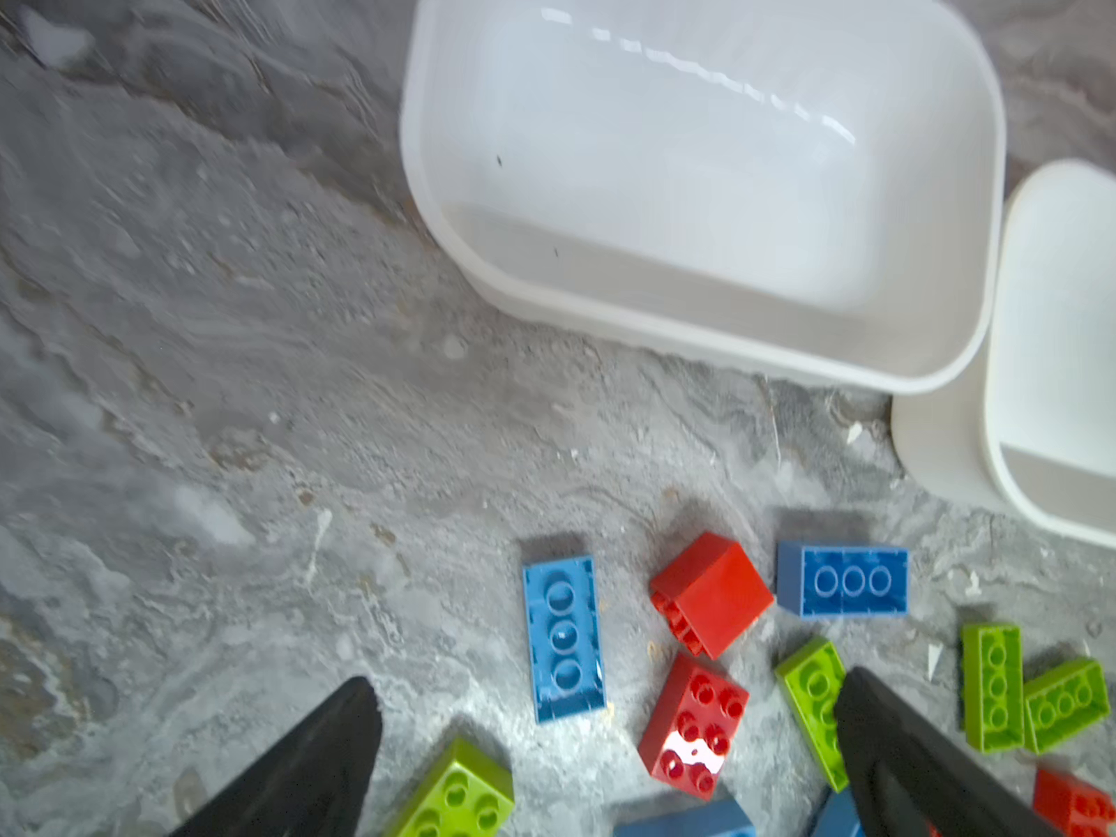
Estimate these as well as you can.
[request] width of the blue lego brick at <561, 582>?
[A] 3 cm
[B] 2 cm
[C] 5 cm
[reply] A
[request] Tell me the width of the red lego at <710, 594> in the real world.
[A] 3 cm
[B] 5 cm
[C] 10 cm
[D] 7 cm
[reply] B
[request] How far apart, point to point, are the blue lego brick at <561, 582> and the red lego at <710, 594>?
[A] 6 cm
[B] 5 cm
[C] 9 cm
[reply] A
